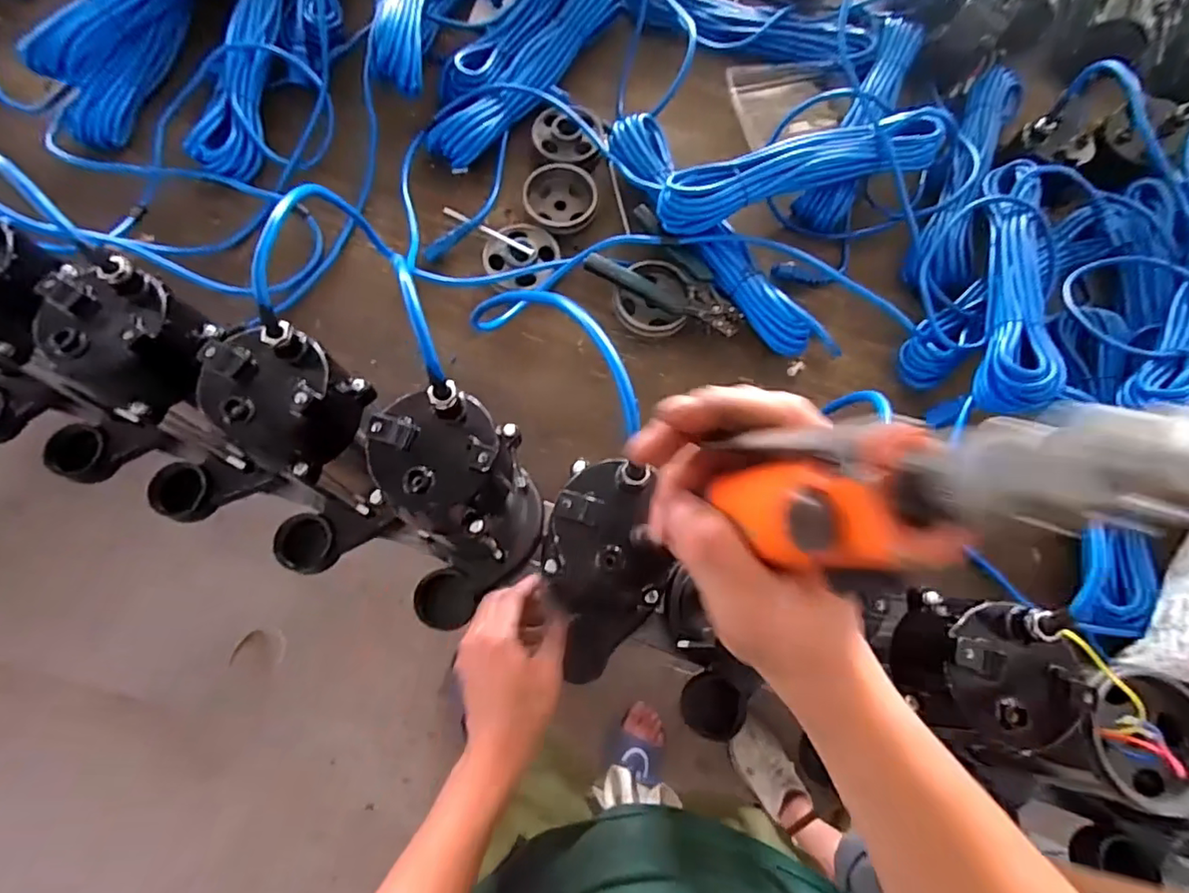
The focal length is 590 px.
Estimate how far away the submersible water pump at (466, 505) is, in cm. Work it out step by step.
Endpoints: (397, 398), (468, 619)
True size ≈ 18.3 cm
Size in pixels = √((468 − 397)² + (619 − 398)²) = 232 px
Depth = focal length × true size / size in pixels = 590 × 18.3 / 232 = 46.5 cm
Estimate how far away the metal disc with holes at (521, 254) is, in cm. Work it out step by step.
Endpoints: (481, 256), (560, 256)
True size ≈ 9.1 cm
Size in pixels = 560 − 481 = 79 px
Depth = focal length × true size / size in pixels = 590 × 9.1 / 79 = 68.0 cm
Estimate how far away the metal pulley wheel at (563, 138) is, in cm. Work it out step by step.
Endpoints: (530, 132), (604, 132)
True size ≈ 9.3 cm
Size in pixels = 604 − 530 = 74 px
Depth = focal length × true size / size in pixels = 590 × 9.3 / 74 = 74.1 cm
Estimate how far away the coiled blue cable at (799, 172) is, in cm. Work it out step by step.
Endpoints: (657, 213), (945, 128)
True size ≈ 34.9 cm
Size in pixels = √((945 − 657)² + (213 − 128)²) = 300 px
Depth = focal length × true size / size in pixels = 590 × 34.9 / 300 = 68.6 cm
